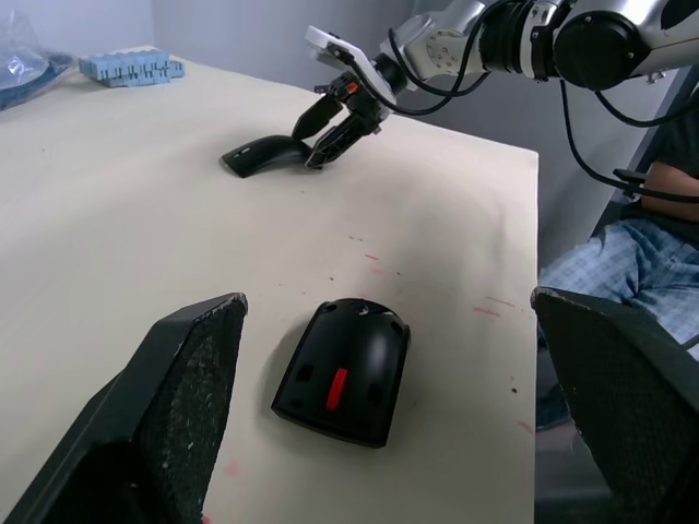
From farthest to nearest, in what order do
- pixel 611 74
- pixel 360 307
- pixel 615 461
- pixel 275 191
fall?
pixel 275 191, pixel 611 74, pixel 360 307, pixel 615 461

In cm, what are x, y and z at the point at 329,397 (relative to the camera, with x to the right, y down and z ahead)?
(-1.1, 6.5, 20.4)

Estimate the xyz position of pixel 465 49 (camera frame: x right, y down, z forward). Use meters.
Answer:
(0.105, -0.196, 0.396)

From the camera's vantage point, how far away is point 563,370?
0.088 m

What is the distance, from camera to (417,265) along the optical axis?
1.156 feet

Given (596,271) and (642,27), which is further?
(596,271)

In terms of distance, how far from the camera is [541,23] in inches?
13.92

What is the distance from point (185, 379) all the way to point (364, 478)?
0.491 ft

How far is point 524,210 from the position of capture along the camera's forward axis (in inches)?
19.01

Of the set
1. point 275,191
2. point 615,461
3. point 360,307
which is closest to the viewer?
point 615,461

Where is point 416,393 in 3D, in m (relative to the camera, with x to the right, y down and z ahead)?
(0.036, 0.074, 0.240)

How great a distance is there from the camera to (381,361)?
221 mm

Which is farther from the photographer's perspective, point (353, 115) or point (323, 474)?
point (353, 115)

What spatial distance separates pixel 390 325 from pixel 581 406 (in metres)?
0.161

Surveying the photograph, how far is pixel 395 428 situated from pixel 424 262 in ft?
0.547

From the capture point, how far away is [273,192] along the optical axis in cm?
42.1

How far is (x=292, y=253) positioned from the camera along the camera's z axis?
33.8 centimetres

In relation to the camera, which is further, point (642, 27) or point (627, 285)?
point (627, 285)

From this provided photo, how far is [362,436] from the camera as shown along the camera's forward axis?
0.200 meters

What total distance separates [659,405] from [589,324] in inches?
0.80

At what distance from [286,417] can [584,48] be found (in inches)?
13.28

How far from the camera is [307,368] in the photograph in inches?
8.46

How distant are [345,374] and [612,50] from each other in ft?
1.003
